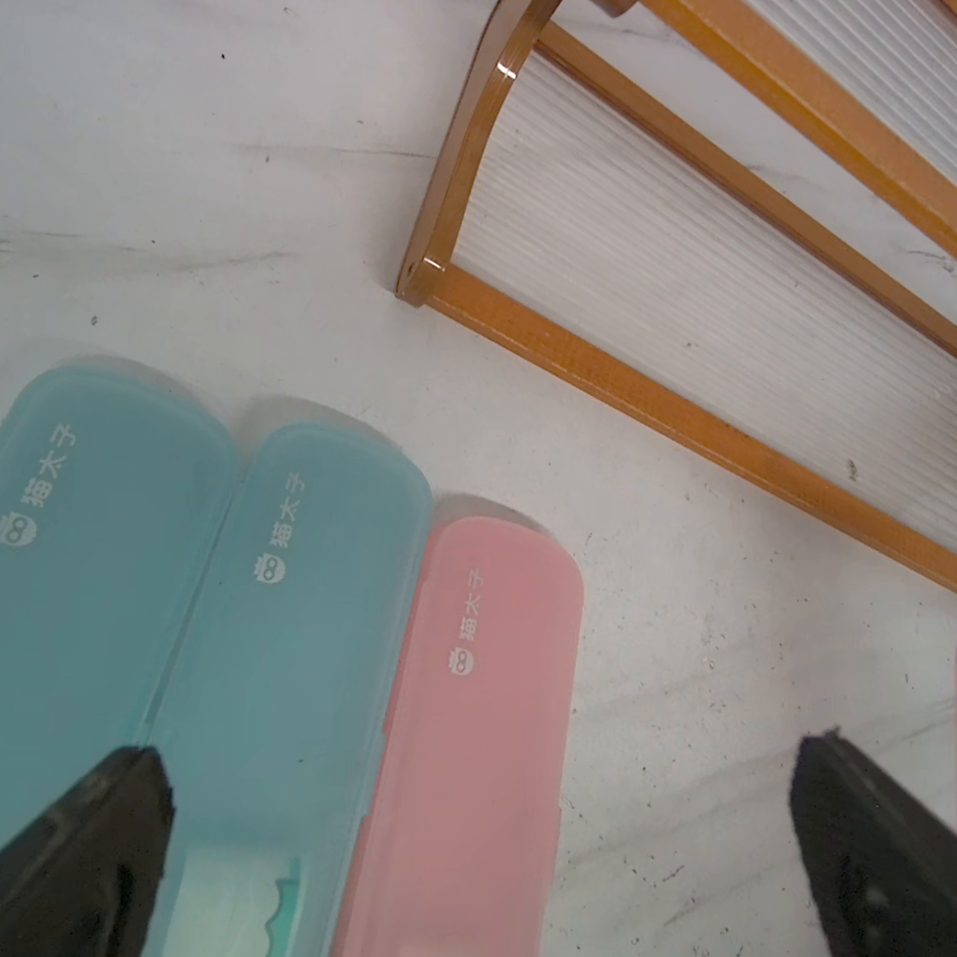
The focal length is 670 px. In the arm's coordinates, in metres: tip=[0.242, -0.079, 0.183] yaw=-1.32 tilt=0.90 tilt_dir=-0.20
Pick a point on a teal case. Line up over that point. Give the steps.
Teal case: pixel (272, 712)
Going straight down, the gripper lands at: (230, 684)
Error right in the picture ≈ 0.014 m
Error up in the picture ≈ -0.009 m
Picture right, in the arm's axes = (cos(yaw), sin(yaw)) = (cos(-1.32), sin(-1.32)) = (0.248, -0.969)
Picture up, in the arm's axes = (-sin(yaw), cos(yaw)) = (0.969, 0.248)
Move = error right * picture right + error up * picture up = 0.014 * (0.248, -0.969) + (-0.009) * (0.969, 0.248) = (-0.005, -0.016) m
New position = tip + move = (0.242, -0.079) + (-0.005, -0.016) = (0.237, -0.095) m
Distance to move = sqrt((-0.005)^2 + (-0.016)^2) = 0.017 m
Lined up before moving (within 0.02 m)? 0.017 < 0.02, so yes
